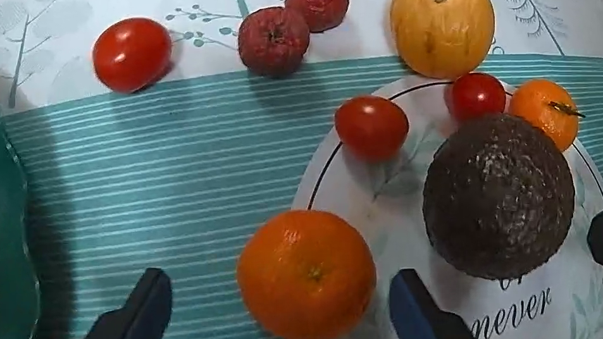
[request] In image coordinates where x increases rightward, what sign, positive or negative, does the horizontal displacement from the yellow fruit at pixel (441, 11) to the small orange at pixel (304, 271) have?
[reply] negative
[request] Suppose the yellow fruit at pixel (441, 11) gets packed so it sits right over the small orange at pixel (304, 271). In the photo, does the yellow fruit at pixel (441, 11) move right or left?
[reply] left
